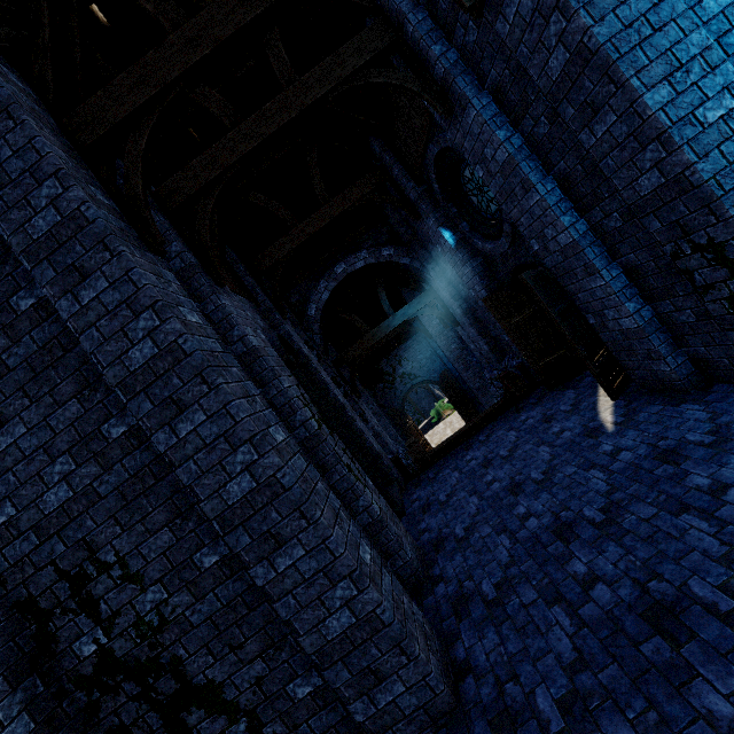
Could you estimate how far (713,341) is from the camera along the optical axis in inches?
177

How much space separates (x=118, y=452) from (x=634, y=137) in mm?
5777

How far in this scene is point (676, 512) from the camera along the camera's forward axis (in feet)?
11.7

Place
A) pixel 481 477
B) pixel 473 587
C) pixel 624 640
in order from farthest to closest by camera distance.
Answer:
pixel 481 477 → pixel 473 587 → pixel 624 640

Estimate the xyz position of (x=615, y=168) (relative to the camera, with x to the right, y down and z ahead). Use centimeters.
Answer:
(258, -207, 381)

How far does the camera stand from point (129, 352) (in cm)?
330

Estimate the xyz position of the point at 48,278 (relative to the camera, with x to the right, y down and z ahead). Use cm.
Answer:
(-288, -80, 332)

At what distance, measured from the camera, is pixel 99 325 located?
331cm

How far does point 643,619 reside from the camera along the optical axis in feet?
9.56

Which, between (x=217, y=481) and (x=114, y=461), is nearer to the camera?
(x=217, y=481)

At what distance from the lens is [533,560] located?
13.9ft

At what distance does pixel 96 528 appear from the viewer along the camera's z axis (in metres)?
3.61

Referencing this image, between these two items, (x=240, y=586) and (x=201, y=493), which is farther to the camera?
(x=240, y=586)

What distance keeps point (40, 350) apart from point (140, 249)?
4.55 feet

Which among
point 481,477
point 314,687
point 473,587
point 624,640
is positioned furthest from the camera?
point 481,477

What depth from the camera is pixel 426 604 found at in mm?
4777

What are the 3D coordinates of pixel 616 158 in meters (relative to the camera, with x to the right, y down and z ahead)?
(2.54, -2.12, 3.73)

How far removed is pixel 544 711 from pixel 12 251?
6.20 m

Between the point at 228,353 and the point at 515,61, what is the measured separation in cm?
482

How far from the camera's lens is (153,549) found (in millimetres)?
3594

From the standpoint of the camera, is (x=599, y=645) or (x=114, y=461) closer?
(x=599, y=645)

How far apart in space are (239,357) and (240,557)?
2.73m

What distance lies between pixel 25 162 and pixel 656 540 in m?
6.77
